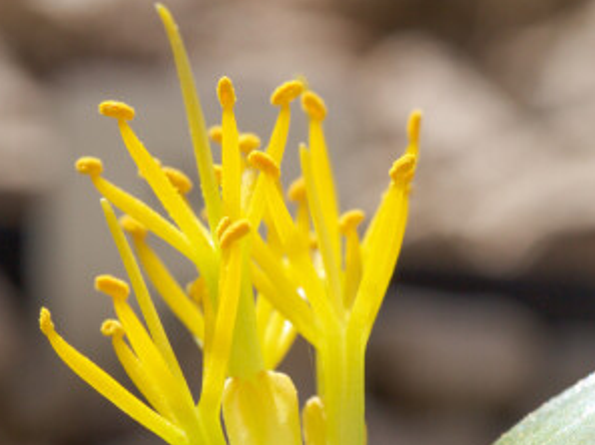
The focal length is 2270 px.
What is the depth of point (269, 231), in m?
0.124
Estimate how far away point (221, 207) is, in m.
0.123
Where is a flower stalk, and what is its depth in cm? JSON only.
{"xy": [265, 433], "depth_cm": 12.2}
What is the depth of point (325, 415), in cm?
12.3
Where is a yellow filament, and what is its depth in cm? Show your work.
Pixel: (193, 119)
Edges: (165, 7), (215, 225)
Apparent span = sqrt((215 - 165)^2 + (225 - 7)^2) = 224 px
Real span: about 1.2 cm
Depth = focal length * real span / apparent span = 2270 * 1.2 / 224 = 12.2 cm
